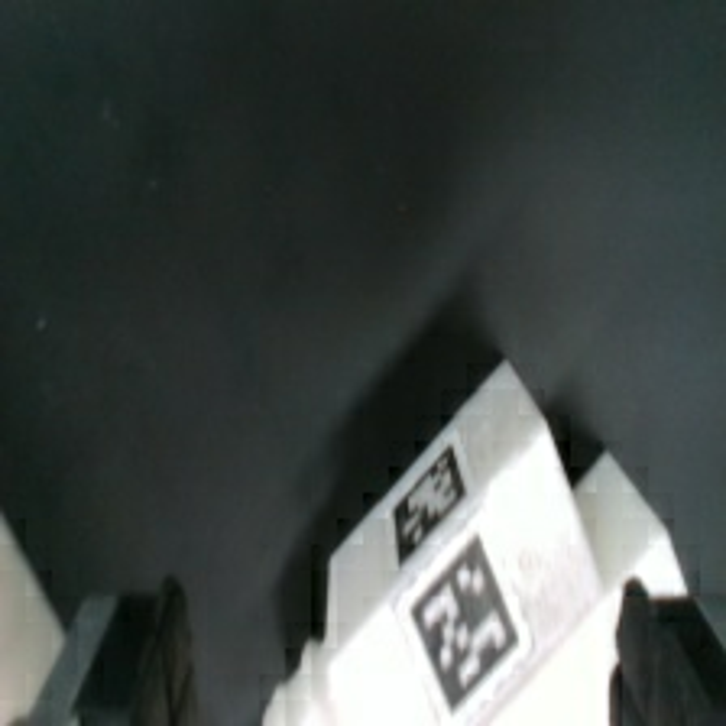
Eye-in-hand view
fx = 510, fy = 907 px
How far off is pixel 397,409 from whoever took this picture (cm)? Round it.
Around 15 centimetres.
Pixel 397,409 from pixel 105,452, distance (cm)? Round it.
Around 8 centimetres.
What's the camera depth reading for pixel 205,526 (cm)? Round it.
Around 15 centimetres.
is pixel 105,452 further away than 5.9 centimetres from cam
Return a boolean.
True
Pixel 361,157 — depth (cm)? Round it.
Around 14 centimetres.
